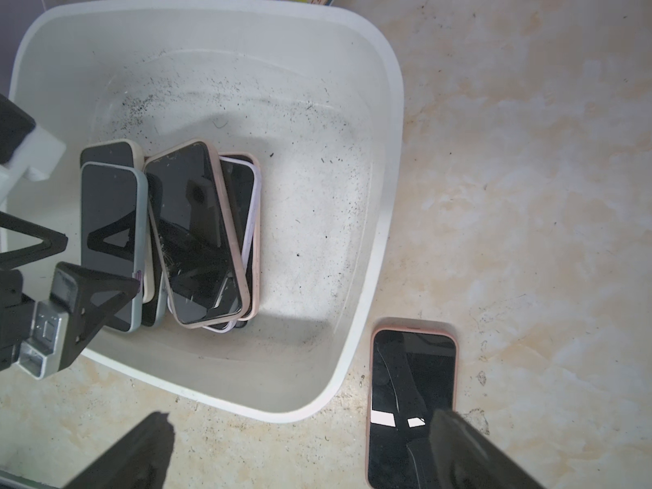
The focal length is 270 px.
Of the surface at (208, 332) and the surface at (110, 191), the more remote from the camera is the surface at (208, 332).
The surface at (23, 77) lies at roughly 22.4 centimeters from the camera.
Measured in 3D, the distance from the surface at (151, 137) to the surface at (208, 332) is 21.3 centimeters.
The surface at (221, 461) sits 29.6 centimeters from the camera.
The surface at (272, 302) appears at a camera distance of 27.8 centimeters.
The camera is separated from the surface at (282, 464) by 28.2 centimeters.
